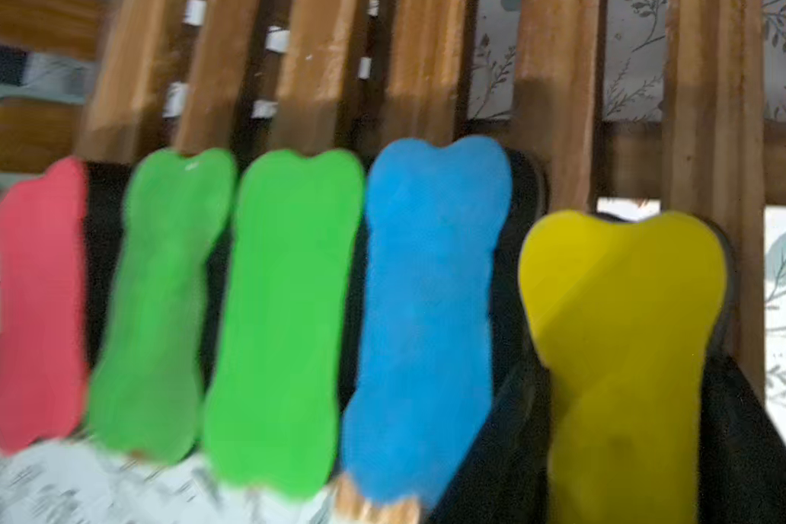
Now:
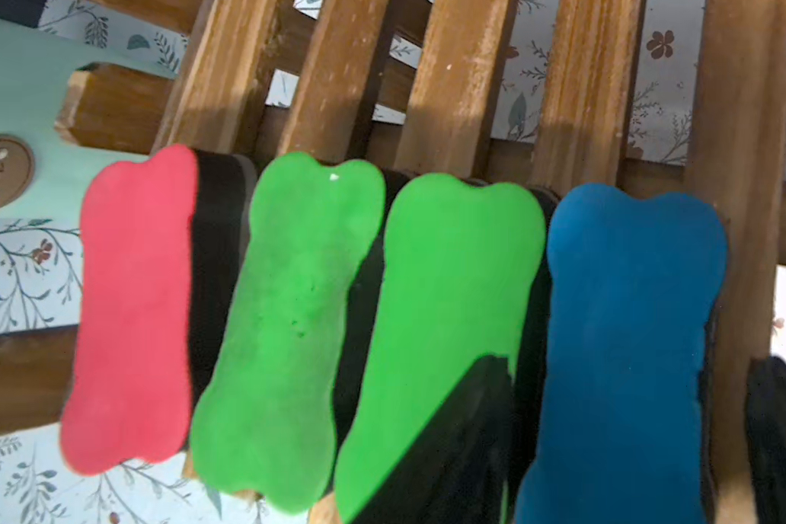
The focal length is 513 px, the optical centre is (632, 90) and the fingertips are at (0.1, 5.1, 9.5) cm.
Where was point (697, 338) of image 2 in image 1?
[486, 263]
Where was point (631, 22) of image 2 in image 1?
out of view
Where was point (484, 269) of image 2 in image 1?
[315, 230]
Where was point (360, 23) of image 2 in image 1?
[234, 30]
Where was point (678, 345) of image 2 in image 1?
[472, 272]
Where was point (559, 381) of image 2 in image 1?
[376, 317]
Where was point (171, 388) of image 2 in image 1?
[68, 371]
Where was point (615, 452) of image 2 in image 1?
[421, 372]
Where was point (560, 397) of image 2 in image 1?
[377, 332]
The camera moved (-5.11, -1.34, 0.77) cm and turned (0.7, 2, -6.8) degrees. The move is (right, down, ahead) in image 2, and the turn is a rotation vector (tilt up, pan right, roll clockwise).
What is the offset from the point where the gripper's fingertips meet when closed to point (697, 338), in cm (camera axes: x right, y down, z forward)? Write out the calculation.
Match in image 1: (486, 263)
Lens distortion: small
With the camera's turn undone = (486, 263) rotated by (-0.7, -2, 6.8) degrees = (446, 252)
Disparity in x = 446 - 697 = -251 px
Pixels from centre = 446 - 632 = -186 px
Depth = (focal length * move right - pixels from centre * move ahead) / disparity = (513 * (-5.11) - (-186) * 0.77) / (-251) = (-2621.43 - (-143.22)) / (-251) = -2478.21 / (-251) = 9.9 cm
Right of the camera ~ 1.2 cm
Down from the camera ~ 4.4 cm
Offset = (right, down, depth) - fingertips = (1.2, 4.4, 9.9) - (0.1, 5.1, 9.5) = (1.1, -0.7, 0.4) cm
Between the fingers? maybe
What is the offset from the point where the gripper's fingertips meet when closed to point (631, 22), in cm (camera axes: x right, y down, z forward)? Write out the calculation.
Match in image 1: out of view, so can't triangulate
Depth by eye ~ 13.9 cm
Right of the camera = (x - centre x) * depth / focal length = (631 - 632) * 13.9 / 513 = 0.0 cm
Down from the camera = (y - centre y) * depth / focal length = (22 - 90) * 13.9 / 513 = -1.8 cm
Offset = (right, down, depth) - fingertips = (0.0, -1.8, 13.9) - (0.1, 5.1, 9.5) = (-0.1, -6.9, 4.4) cm
Between the fingers? no
